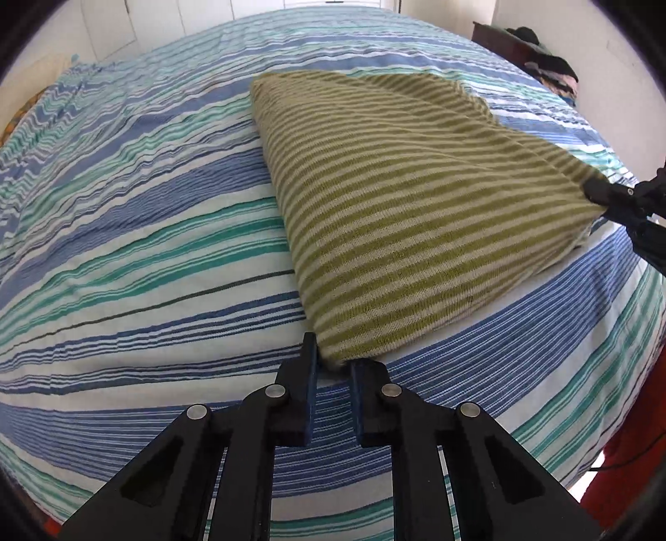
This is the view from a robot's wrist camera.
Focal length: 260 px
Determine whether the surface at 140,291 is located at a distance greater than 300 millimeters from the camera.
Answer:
no
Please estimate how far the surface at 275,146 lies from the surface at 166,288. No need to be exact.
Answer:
approx. 117 millimeters
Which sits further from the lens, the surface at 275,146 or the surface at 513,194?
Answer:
the surface at 275,146
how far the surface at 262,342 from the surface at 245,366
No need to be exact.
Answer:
approx. 15 millimeters
